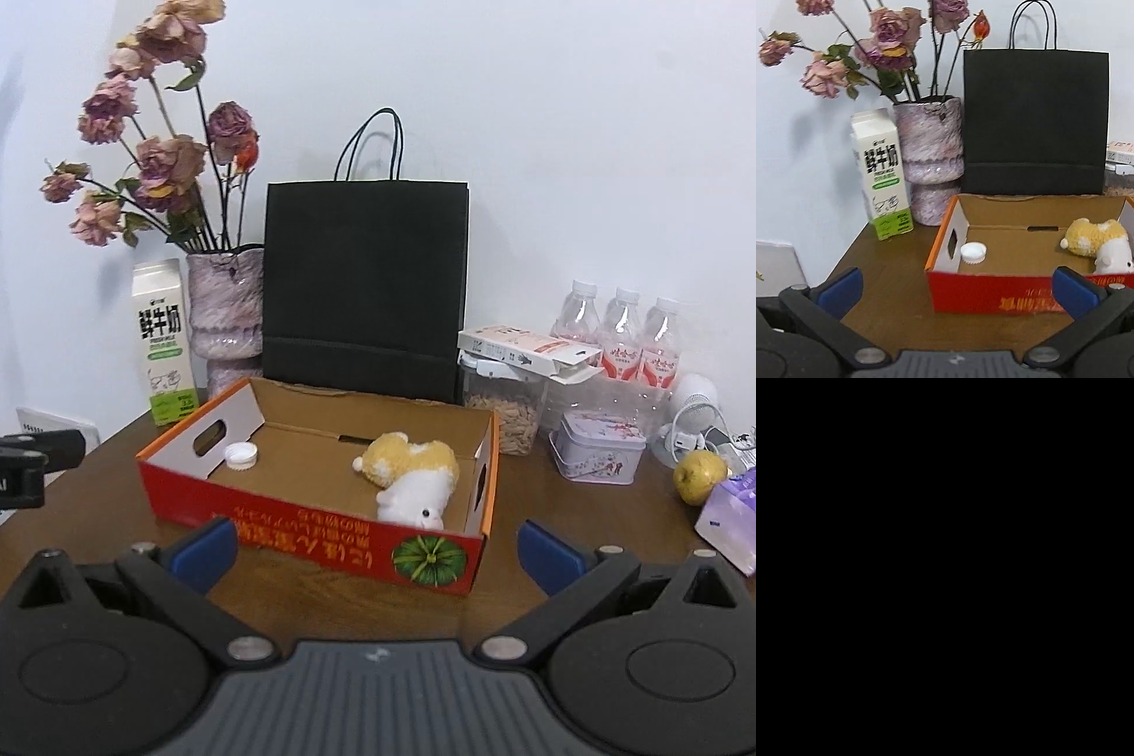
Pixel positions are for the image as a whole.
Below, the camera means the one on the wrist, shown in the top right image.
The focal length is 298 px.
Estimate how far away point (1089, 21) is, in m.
0.486
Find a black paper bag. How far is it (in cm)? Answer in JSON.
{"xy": [1035, 122], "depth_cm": 48.5}
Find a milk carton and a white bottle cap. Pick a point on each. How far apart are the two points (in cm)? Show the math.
Milk carton: at (881, 178), depth ≈ 50.9 cm
White bottle cap: at (973, 252), depth ≈ 46.7 cm
Gap across the image ≈ 20.0 cm
Depth gap = 50.9 − 46.7 = 4.2 cm
Straight-line distance = √(gap across the image² + depth gap²) = √(20.0² + 4.2²) = 20.4 cm
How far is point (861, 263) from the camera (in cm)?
47.9
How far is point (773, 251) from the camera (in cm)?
83.3
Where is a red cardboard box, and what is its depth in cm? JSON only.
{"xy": [991, 295], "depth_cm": 34.0}
